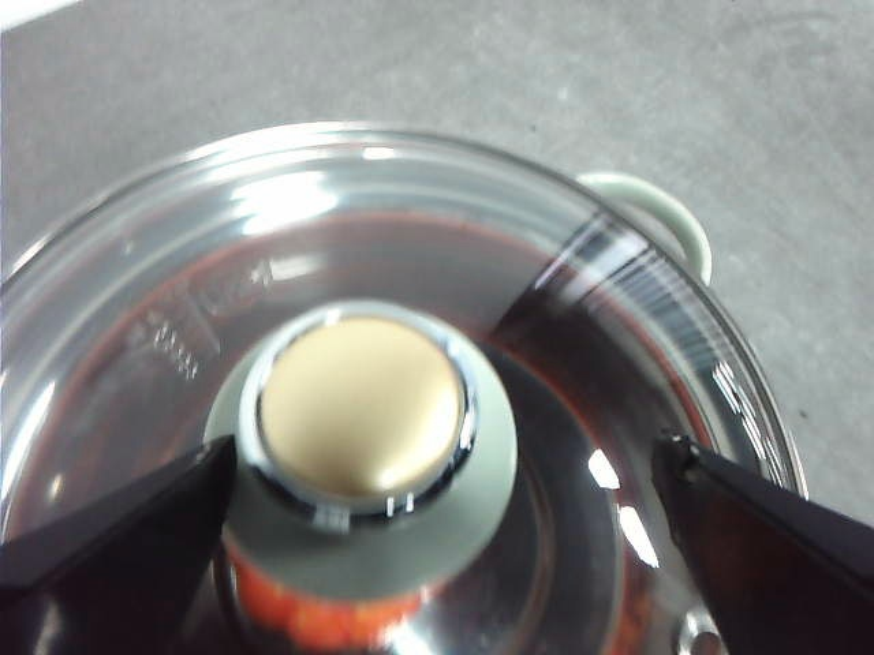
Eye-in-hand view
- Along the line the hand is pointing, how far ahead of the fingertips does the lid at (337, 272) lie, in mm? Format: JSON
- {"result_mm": 103}
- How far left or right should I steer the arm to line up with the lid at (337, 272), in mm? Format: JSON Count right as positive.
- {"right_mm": -40}
